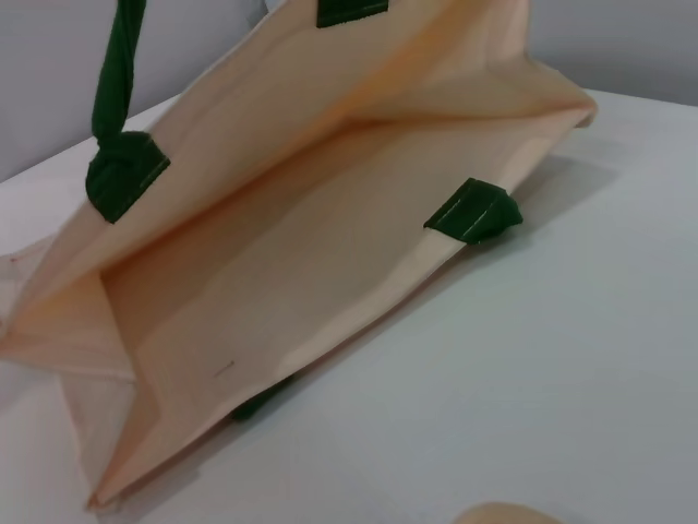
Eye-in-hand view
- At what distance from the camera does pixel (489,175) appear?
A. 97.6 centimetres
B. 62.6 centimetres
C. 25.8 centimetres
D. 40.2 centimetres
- D
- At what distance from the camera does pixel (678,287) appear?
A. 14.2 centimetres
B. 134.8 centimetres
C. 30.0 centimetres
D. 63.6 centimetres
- C
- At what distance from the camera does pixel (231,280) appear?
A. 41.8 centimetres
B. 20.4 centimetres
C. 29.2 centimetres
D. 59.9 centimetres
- A
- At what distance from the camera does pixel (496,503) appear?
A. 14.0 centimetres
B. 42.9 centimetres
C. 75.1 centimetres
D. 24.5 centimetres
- D
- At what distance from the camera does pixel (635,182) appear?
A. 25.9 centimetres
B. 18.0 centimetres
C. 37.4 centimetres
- C
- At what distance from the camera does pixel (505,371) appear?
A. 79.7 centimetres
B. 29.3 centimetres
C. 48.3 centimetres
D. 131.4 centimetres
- B
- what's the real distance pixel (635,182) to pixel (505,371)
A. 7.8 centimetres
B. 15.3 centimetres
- B
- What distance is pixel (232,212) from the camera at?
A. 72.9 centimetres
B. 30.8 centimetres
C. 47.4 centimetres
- C
